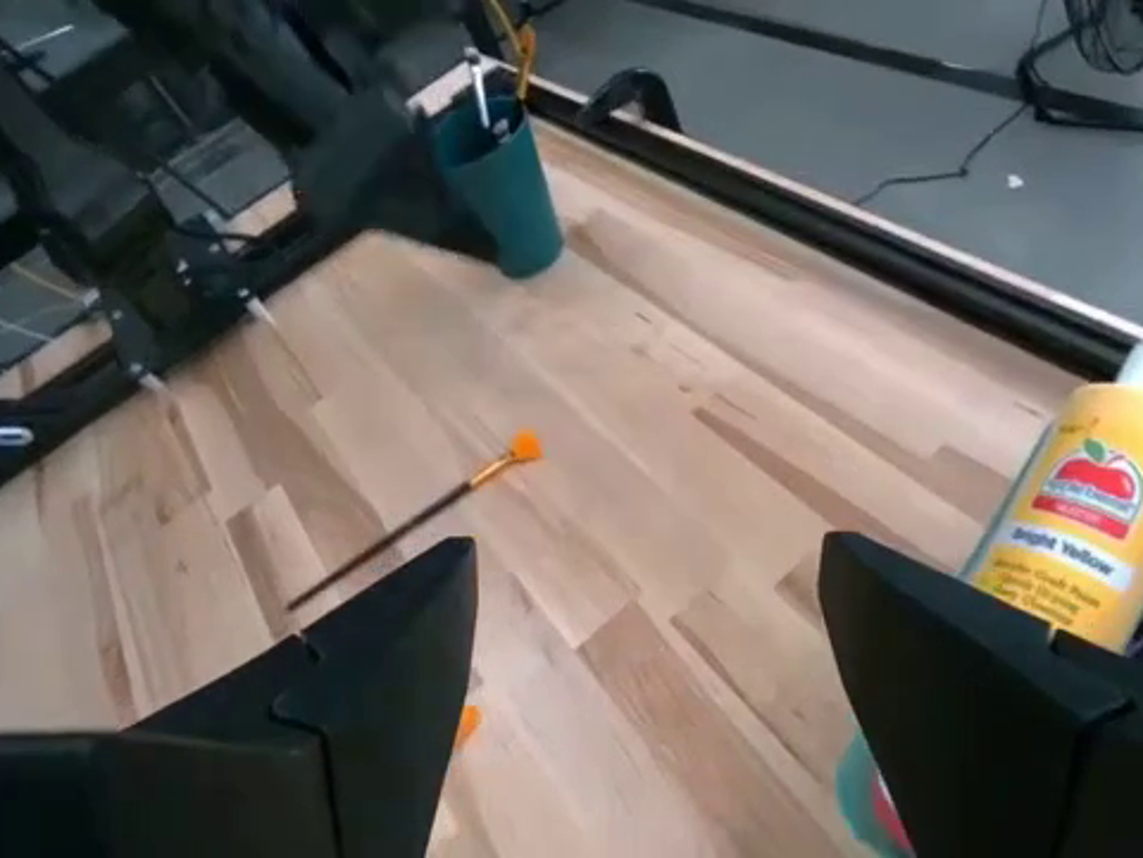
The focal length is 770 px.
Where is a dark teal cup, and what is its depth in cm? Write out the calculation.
Pixel: (491, 168)
Opposite edges: (471, 98), (523, 277)
Size in pixels = √((523 - 471)² + (277 - 98)²) = 186 px
Real size ≈ 12.8 cm
Depth = focal length × real size / size in pixels = 770 × 12.8 / 186 = 53.0 cm
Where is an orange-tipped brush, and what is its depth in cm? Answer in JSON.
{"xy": [522, 451], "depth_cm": 47.0}
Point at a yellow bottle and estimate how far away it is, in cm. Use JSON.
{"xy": [1075, 551], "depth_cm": 24.5}
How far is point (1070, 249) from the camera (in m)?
1.52
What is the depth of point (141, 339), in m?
0.66
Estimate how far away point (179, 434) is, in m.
0.60
